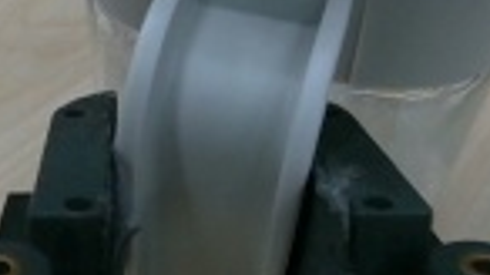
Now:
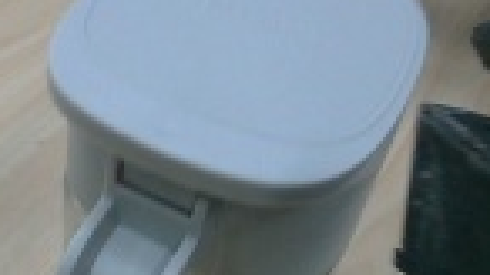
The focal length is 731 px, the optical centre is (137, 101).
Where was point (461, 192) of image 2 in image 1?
on the gripper
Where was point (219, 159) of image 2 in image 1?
moved
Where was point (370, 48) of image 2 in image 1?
out of view
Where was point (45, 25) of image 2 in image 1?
out of view
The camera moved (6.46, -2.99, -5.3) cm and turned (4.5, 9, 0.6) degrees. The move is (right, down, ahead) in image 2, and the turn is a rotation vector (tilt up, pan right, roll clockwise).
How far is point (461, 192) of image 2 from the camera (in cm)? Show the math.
Match in image 1: it moves with the camera, so can't triangulate
Depth ≈ 8.7 cm
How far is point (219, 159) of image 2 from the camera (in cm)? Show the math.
Match in image 1: it moved, so can't triangulate
Depth ≈ 13.2 cm
